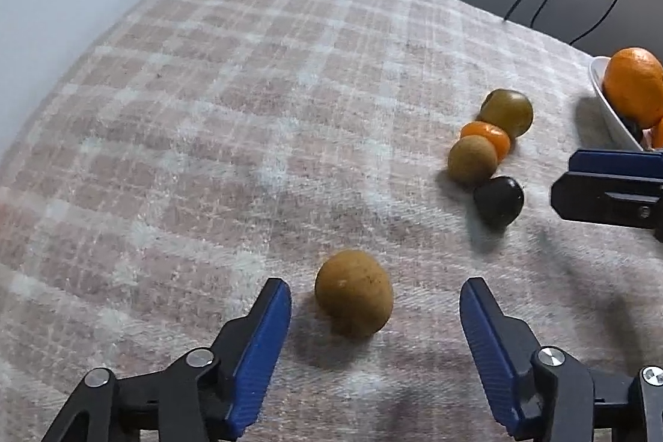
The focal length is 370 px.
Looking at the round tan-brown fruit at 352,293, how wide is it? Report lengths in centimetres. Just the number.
2.6

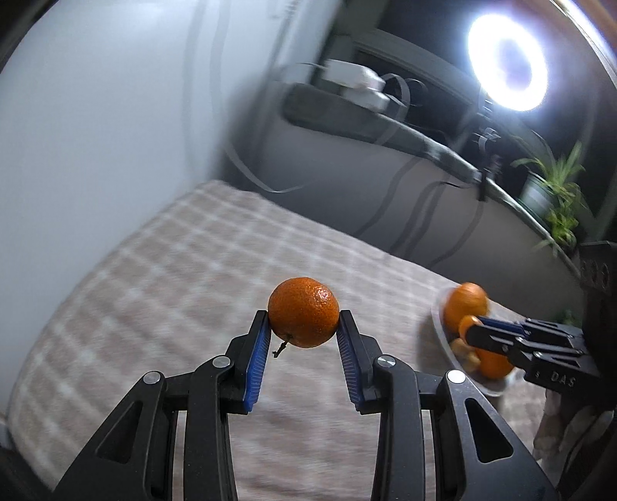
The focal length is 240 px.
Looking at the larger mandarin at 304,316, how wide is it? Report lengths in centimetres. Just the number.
3.4

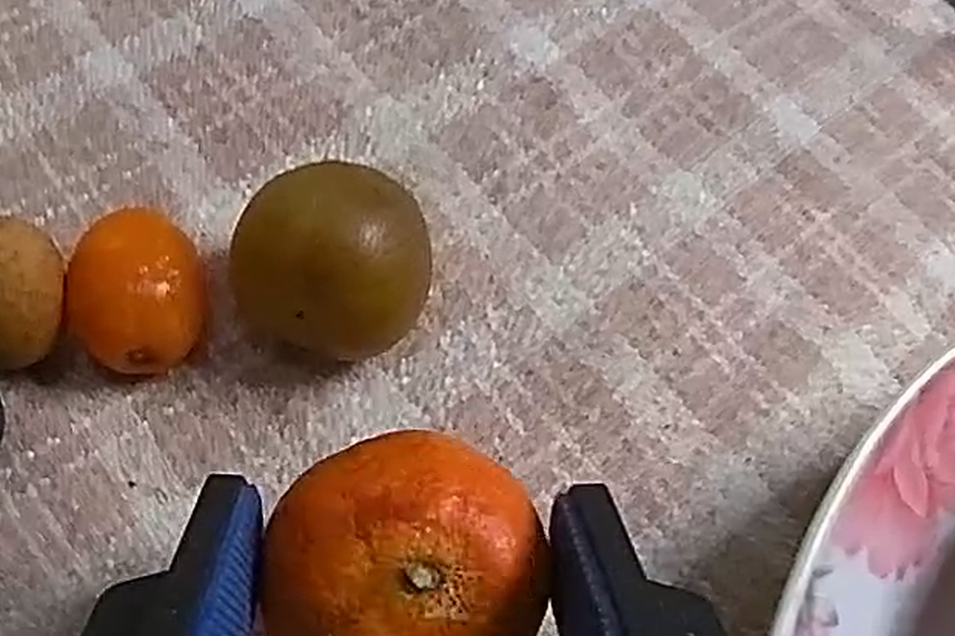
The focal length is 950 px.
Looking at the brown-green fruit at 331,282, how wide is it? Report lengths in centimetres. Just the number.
3.3

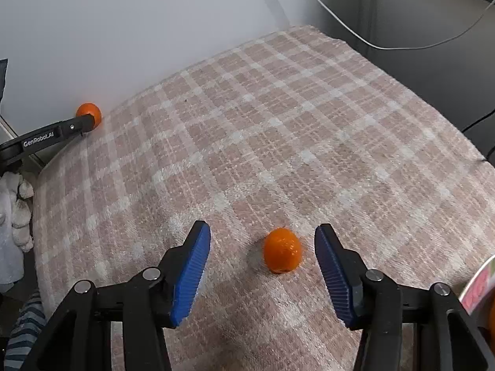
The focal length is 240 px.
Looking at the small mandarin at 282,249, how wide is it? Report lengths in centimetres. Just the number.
2.4

